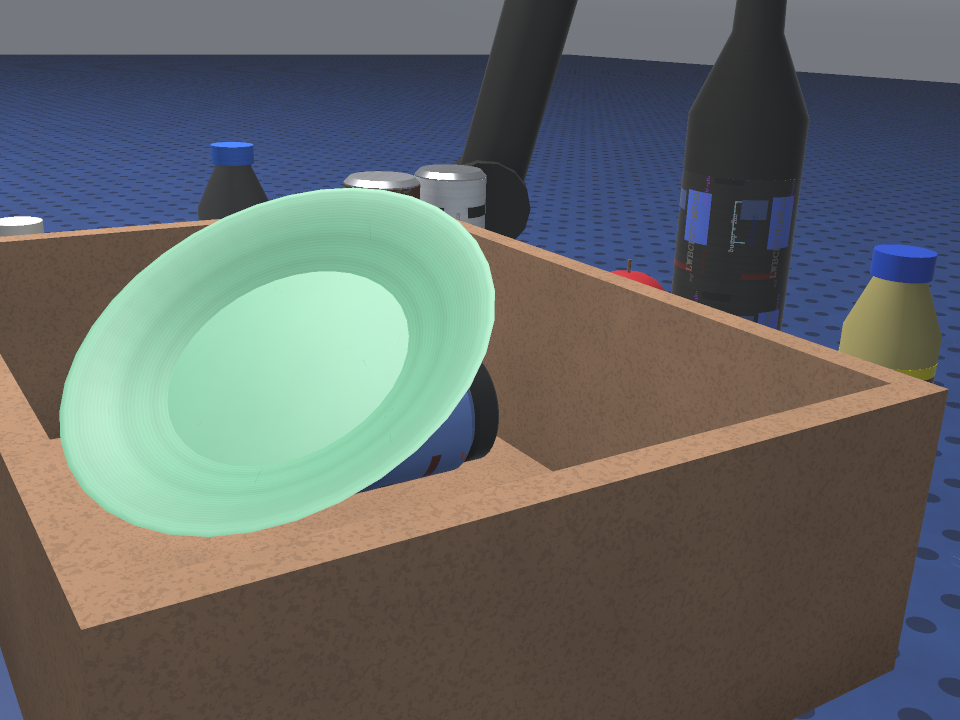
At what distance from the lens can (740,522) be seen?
1.053 feet

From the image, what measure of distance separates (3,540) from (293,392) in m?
0.17

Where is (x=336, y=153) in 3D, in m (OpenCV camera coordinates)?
(-0.253, -0.364, 1.779)

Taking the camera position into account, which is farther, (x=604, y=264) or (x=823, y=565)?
(x=604, y=264)

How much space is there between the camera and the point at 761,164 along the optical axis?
0.62m

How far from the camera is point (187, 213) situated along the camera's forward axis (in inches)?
48.51

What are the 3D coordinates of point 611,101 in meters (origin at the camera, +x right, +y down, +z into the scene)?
(0.398, -0.783, 3.058)

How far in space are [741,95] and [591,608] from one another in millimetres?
421

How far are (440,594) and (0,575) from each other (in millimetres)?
180

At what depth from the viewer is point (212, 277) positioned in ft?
1.75

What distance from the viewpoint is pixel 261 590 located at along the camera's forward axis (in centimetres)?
23.0

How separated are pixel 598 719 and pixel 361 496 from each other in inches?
9.45

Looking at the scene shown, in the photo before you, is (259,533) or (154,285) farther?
(154,285)

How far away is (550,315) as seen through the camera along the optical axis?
541mm

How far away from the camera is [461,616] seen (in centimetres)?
26.7

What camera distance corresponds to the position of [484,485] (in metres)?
0.54

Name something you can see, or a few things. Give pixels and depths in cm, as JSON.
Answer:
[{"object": "plate", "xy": [277, 362], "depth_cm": 49.0}]

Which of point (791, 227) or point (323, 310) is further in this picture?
point (791, 227)
